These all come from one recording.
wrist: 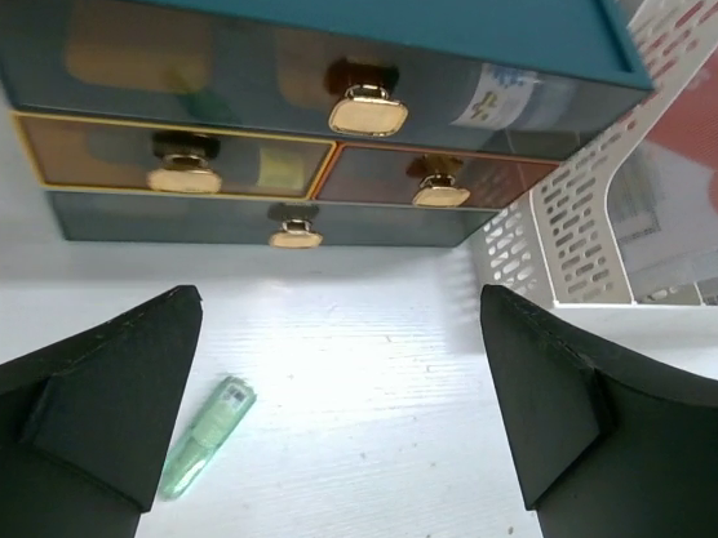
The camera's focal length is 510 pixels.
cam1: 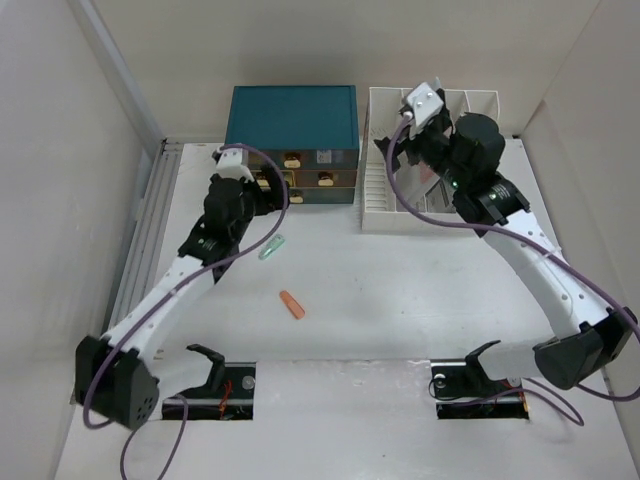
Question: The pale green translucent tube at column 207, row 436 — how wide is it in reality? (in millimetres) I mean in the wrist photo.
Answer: 24

